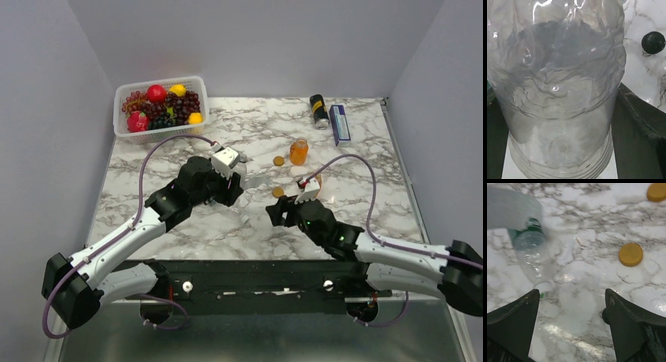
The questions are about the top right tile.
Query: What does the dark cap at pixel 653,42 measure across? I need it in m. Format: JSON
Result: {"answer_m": 0.032}
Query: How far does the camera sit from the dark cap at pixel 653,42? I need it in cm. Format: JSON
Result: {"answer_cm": 34.1}
